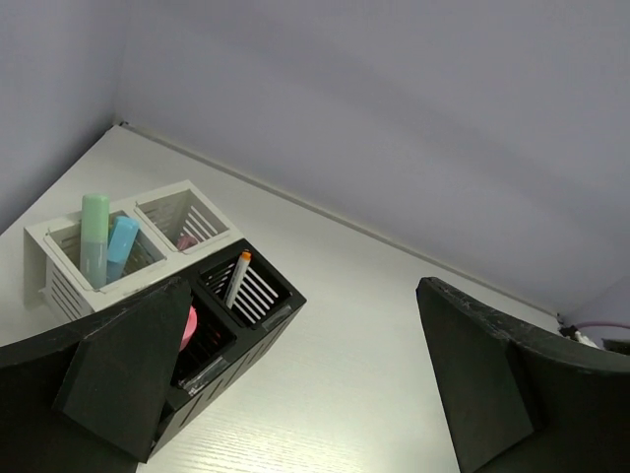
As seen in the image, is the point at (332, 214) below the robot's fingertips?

No.

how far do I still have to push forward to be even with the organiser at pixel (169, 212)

24.5 cm forward.

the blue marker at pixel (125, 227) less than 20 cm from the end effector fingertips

no

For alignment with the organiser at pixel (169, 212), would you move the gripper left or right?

I'd say left.

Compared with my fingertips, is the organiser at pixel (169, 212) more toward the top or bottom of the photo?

The organiser at pixel (169, 212) is closer to the top edge than the fingertips.

